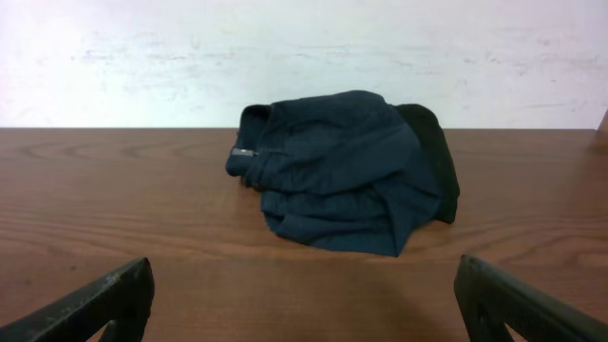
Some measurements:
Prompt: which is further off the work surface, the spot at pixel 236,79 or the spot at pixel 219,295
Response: The spot at pixel 236,79.

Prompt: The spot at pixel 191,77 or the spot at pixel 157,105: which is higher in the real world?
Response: The spot at pixel 191,77.

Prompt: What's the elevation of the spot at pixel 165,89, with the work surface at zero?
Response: About 0.082 m.

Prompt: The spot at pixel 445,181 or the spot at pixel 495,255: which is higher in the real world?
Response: The spot at pixel 445,181.

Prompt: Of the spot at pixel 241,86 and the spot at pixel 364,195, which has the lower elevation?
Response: The spot at pixel 364,195.

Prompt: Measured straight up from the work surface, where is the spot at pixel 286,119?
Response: About 0.070 m.

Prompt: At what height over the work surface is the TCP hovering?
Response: About 0.172 m.

